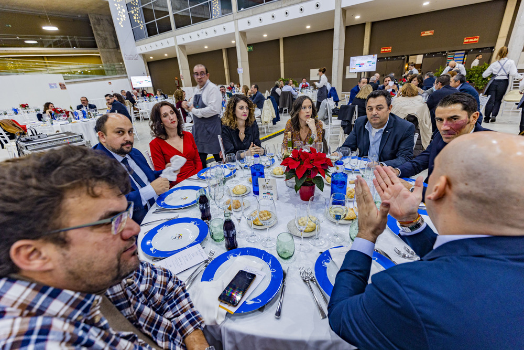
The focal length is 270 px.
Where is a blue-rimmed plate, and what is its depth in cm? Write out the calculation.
Pixel: (262, 287)
Edge pixels: (213, 260), (279, 288)
Size in pixels = √((279 − 213)² + (288 − 260)²) = 72 px
Real size ≈ 27.1 cm
Distance = focal length × real size ÷ size in pixels = 270 × 27.1 ÷ 72 = 101.6 cm
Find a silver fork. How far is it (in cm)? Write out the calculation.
Pixel: (313, 293)
Edge pixels: (300, 267), (324, 318)
Size in pixels = √((324 − 300)² + (318 − 267)²) = 56 px
Real size ≈ 20.2 cm
Distance = focal length × real size ÷ size in pixels = 270 × 20.2 ÷ 56 = 97.4 cm
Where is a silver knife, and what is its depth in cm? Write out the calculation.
Pixel: (281, 296)
Edge pixels: (276, 318), (287, 267)
Size in pixels = √((287 − 276)² + (318 − 267)²) = 52 px
Real size ≈ 16.7 cm
Distance = focal length × real size ÷ size in pixels = 270 × 16.7 ÷ 52 = 86.7 cm
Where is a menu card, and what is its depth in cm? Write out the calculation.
Pixel: (183, 259)
Edge pixels: (155, 265), (205, 252)
Size in pixels = √((205 − 155)² + (265 − 252)²) = 52 px
Real size ≈ 21.1 cm
Distance = focal length × real size ÷ size in pixels = 270 × 21.1 ÷ 52 = 109.6 cm
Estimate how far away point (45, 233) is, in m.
0.640
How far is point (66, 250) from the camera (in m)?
0.661
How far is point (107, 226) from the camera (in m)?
0.736
